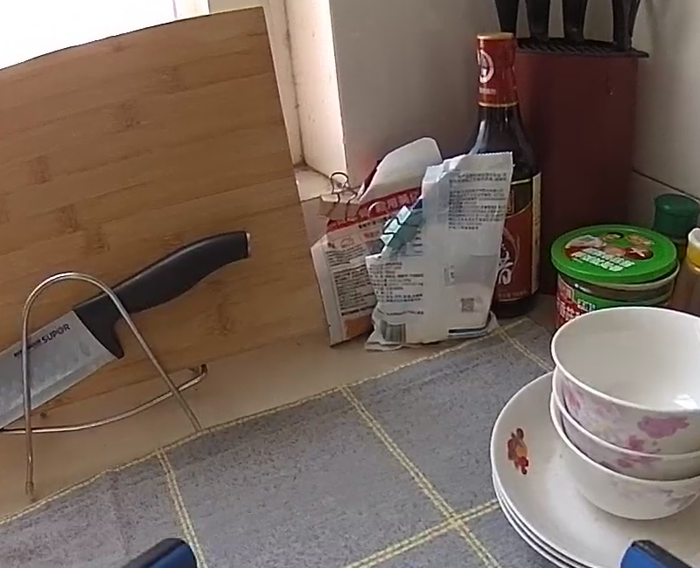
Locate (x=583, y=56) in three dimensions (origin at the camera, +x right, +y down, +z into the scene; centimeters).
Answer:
(18.6, -19.5, 49.3)

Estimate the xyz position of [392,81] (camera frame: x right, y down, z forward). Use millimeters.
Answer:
(35, -182, 563)

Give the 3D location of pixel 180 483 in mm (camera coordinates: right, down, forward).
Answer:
(-119, 134, 425)

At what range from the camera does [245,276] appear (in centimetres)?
46.6

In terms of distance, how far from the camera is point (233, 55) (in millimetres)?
455

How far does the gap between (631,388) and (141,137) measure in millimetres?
363

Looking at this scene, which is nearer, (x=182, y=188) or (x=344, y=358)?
(x=182, y=188)

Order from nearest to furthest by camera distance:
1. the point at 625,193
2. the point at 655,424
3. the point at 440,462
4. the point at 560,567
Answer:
the point at 655,424 → the point at 560,567 → the point at 440,462 → the point at 625,193

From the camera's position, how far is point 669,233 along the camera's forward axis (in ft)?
1.648

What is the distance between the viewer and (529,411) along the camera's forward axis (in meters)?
0.390

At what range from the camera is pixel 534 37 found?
56.0 centimetres

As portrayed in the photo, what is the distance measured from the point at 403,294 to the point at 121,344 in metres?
0.222

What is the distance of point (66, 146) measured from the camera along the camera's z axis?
428 mm

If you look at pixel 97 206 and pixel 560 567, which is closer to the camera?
pixel 560 567

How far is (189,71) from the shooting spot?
1.471 feet

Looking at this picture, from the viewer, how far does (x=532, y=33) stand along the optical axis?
558mm

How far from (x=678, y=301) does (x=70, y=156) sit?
482mm

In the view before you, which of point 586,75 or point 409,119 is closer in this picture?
point 586,75

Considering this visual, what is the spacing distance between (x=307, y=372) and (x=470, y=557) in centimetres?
22.6

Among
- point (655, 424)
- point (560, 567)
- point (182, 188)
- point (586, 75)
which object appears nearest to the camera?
point (655, 424)

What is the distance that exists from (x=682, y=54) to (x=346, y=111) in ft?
0.977

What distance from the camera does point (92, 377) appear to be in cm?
44.0

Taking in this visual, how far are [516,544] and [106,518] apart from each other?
0.886ft
